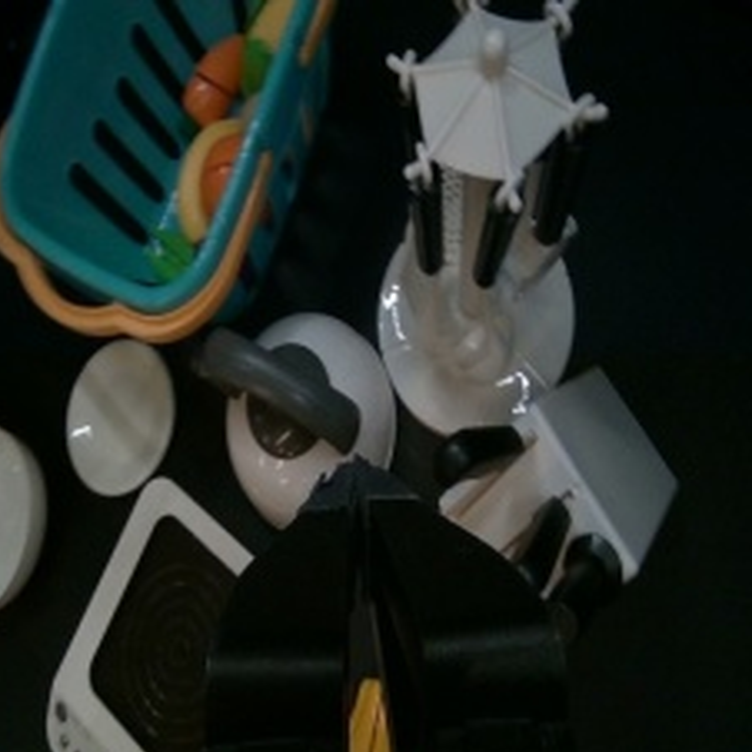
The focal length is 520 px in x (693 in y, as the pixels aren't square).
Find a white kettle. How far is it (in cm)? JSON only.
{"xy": [311, 394], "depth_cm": 28.6}
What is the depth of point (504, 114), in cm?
18.8
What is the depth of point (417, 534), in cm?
10.0
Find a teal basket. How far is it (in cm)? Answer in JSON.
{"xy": [98, 138], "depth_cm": 38.0}
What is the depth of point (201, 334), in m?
0.308
